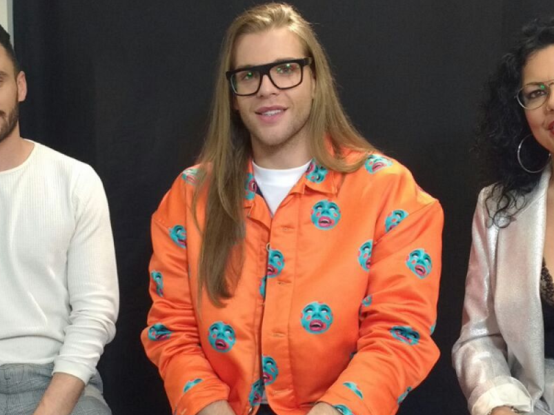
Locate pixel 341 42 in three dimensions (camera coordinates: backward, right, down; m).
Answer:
(-2.62, 0.20, -0.51)

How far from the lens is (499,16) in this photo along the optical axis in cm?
261

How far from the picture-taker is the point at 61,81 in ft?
8.59

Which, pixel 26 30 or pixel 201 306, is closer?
pixel 201 306

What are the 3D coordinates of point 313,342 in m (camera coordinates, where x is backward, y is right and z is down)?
(-2.01, 0.09, 0.32)

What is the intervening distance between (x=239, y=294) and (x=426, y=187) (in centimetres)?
89

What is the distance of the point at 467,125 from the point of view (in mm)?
2664

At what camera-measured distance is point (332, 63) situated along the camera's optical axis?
2622 mm

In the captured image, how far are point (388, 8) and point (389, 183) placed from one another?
776mm

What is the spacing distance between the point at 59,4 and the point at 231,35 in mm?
723

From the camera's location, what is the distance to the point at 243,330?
2026 mm

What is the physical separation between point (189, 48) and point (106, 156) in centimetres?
42

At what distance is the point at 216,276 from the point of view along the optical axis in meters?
2.04

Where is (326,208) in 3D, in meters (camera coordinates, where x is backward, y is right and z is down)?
(-2.06, 0.12, 0.00)

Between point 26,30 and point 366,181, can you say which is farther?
point 26,30

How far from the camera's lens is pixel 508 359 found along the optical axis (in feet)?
7.04

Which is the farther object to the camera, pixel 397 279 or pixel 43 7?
pixel 43 7

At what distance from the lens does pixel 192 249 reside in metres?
2.10

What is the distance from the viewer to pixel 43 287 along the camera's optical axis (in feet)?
7.17

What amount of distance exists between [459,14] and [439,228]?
0.85m

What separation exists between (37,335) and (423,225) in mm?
1021
